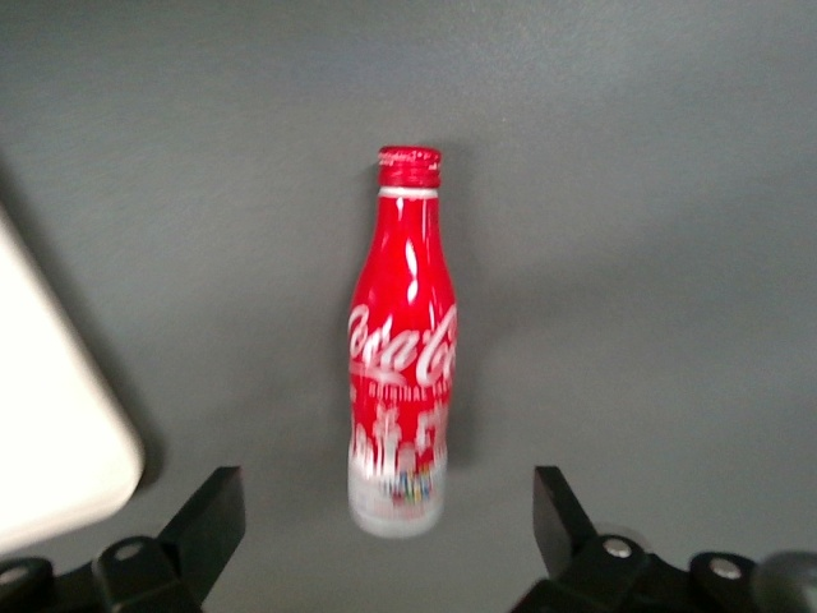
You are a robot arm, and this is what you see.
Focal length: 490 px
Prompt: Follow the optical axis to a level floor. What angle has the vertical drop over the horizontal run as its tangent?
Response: roughly 74°

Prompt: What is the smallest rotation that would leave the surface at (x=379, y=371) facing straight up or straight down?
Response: roughly 23°

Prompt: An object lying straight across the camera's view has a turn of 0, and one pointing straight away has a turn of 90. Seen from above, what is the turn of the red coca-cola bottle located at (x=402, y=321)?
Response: roughly 88°

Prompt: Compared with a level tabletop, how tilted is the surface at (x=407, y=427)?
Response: roughly 4°

